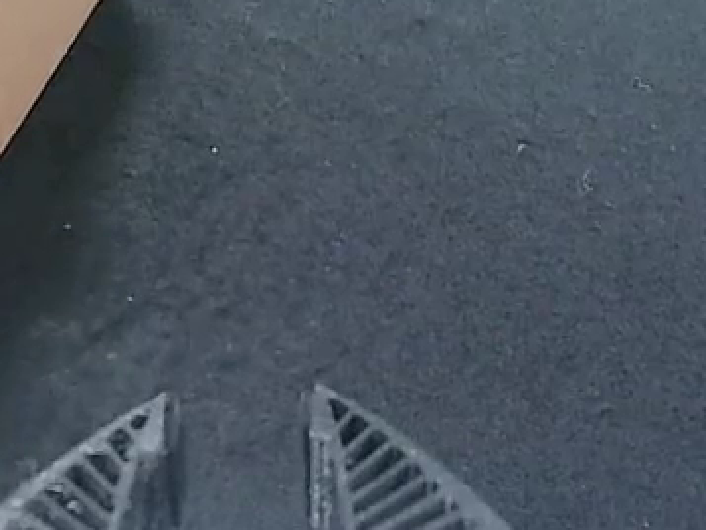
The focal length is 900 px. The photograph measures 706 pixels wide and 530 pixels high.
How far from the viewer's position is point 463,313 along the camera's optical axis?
30.0 cm

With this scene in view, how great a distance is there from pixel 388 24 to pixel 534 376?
6.18 inches

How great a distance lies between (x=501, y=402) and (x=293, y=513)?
0.074 m

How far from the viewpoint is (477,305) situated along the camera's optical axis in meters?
0.302

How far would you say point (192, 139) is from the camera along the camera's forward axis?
1.057 ft

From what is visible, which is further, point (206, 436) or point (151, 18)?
point (151, 18)

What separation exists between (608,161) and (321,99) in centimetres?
10.8

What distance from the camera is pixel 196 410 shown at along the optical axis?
0.267 m

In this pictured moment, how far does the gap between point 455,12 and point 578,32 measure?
0.163 feet

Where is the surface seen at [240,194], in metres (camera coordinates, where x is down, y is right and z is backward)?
(-0.025, -0.040, -0.313)

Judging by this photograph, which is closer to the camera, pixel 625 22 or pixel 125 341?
pixel 125 341

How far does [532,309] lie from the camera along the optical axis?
304mm

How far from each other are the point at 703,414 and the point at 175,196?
18.4 centimetres

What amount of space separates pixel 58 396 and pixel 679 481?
0.188m

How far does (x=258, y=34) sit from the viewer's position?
353 millimetres

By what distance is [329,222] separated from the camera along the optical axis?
0.312 metres

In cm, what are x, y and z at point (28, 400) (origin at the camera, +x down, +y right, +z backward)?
(4.1, -9.8, -26.2)

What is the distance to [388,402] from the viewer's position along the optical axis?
27.8 centimetres

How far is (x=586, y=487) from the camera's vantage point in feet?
0.896

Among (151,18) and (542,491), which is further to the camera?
(151,18)

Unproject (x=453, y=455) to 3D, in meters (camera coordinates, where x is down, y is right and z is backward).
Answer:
(0.057, 0.030, -0.271)
